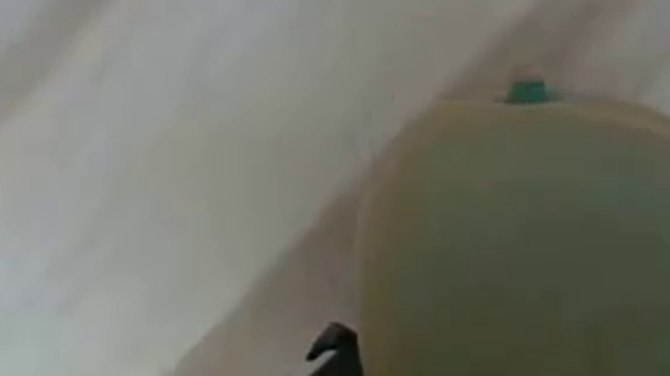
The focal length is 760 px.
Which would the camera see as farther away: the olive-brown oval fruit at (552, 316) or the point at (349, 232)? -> the point at (349, 232)
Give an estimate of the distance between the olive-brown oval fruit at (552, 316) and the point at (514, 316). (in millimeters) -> 4 millimeters
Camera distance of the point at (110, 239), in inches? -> 4.8 inches
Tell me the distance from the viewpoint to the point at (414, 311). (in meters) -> 0.081 meters
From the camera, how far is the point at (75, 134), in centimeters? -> 11.8 centimeters
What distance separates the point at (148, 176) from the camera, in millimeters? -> 119 millimeters
